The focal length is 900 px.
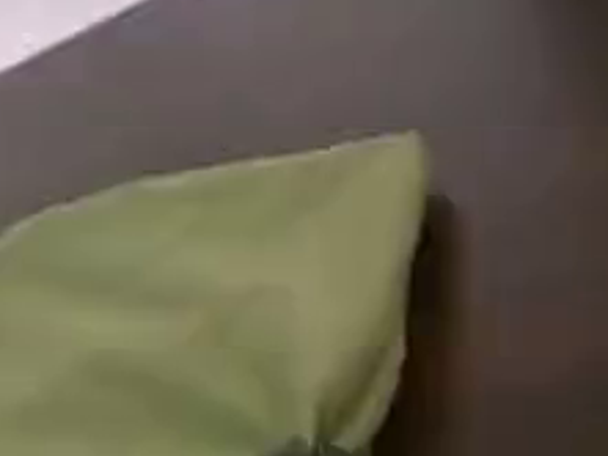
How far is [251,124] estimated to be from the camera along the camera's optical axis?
0.475 meters

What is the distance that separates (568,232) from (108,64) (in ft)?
1.555

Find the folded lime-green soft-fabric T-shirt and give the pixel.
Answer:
(130, 374)

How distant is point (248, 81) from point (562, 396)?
317 millimetres

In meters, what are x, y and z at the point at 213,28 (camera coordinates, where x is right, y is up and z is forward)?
(-0.063, 0.136, 0.617)

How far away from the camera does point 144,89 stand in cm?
60.5

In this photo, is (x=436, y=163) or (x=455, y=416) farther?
(x=436, y=163)

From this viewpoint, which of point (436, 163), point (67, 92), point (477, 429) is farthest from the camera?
point (67, 92)

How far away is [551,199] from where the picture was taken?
311mm

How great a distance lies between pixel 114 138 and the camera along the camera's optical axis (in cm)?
57.1

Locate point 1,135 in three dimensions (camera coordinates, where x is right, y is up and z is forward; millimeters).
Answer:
(-243, 74, 712)

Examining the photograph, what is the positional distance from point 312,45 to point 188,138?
87 mm

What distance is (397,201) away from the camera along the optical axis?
1.020ft

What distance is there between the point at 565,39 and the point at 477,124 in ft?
0.176

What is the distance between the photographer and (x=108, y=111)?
24.25 inches

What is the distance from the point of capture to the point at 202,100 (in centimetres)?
53.9

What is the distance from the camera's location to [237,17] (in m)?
0.607

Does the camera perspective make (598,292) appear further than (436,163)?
No
